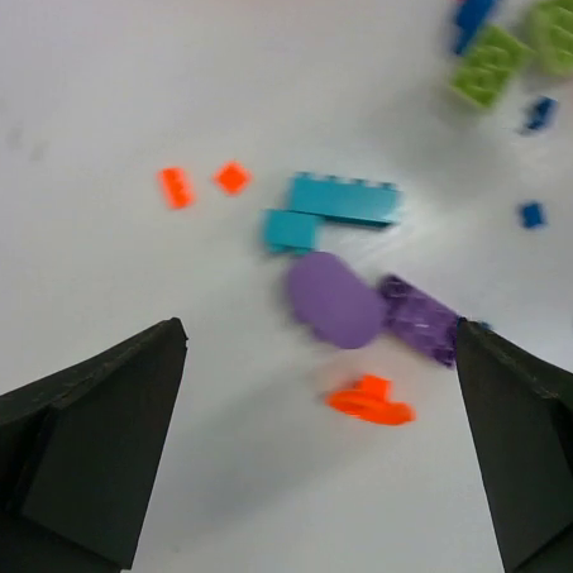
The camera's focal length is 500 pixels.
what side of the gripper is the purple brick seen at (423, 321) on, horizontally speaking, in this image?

right

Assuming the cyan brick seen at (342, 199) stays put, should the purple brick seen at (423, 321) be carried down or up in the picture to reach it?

up

